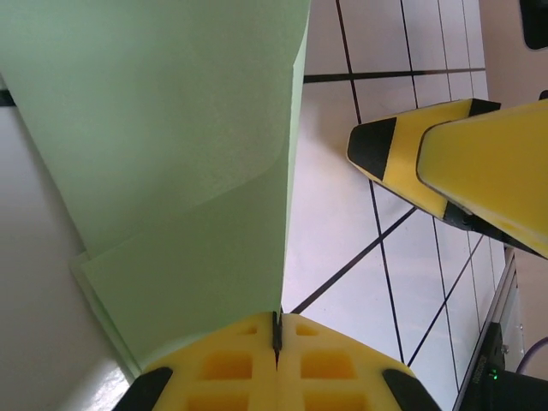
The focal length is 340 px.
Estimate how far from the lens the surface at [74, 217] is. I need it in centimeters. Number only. 8.8
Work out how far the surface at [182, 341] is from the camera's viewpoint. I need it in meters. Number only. 0.109
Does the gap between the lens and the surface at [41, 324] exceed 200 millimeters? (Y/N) N
